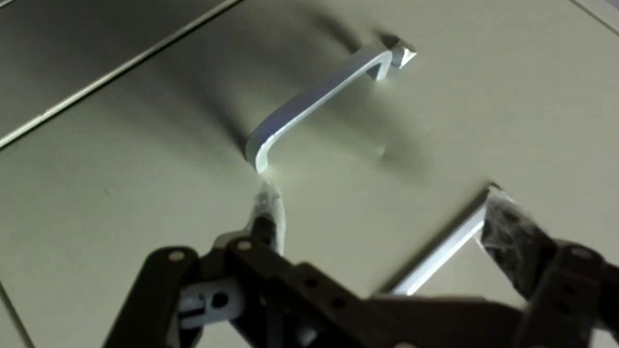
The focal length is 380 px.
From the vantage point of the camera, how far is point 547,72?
0.24m

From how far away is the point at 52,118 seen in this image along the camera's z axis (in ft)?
0.72

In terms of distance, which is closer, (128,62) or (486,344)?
(486,344)

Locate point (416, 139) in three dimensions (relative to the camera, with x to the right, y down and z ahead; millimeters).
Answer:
(60, -20, 219)

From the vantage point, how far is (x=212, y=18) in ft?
0.81

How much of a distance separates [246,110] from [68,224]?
11.2 centimetres

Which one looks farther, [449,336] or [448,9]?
[448,9]

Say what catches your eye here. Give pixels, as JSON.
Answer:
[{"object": "label holder", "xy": [445, 254]}]

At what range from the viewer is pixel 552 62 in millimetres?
238

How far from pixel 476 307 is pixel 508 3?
231 mm

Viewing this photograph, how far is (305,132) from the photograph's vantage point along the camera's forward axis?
219 millimetres

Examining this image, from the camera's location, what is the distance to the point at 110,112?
0.22m

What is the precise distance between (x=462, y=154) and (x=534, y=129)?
0.151 feet

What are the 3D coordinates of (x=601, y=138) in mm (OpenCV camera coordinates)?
(166, -20, 221)

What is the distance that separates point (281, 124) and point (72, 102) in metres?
0.13

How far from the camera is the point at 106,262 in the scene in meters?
0.19

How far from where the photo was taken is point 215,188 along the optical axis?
0.21 meters
